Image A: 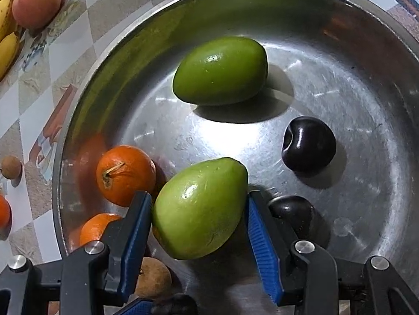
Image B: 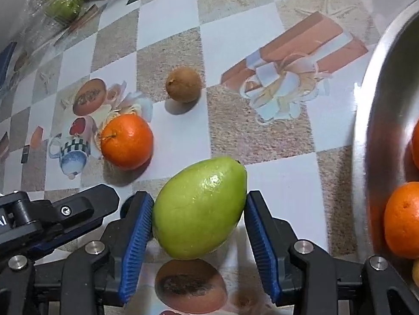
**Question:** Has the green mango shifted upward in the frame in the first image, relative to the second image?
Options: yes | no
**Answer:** yes

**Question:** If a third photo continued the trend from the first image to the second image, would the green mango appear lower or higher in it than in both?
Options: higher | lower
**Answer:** lower

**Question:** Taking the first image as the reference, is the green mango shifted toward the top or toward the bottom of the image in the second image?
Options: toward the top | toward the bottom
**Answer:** toward the bottom

